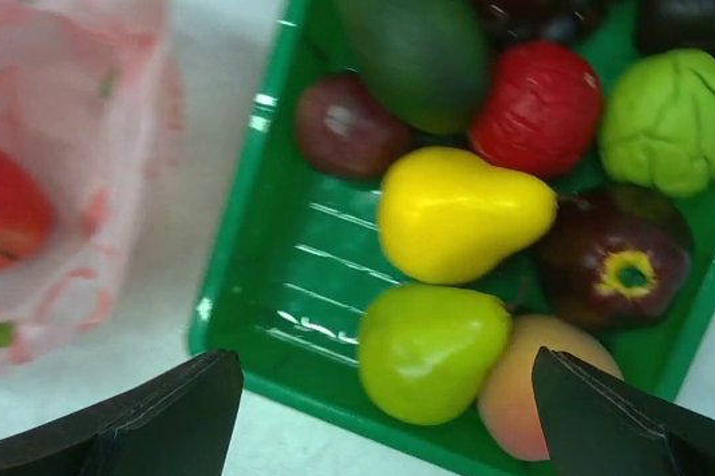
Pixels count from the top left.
Told to pick the object farther right in the photo, which should the robot choose: the green pear at (430, 350) or the red fruit at (540, 107)? -> the red fruit
With y measured downward from the top of the image, whose center has the higher y number, the red fruit at (540, 107) or the yellow pear at (459, 214)? -> the yellow pear
To set a cup at the far right of the pair in the image, next to which object should it go, the green pear at (430, 350) or the red fruit at (540, 107)? -> the red fruit
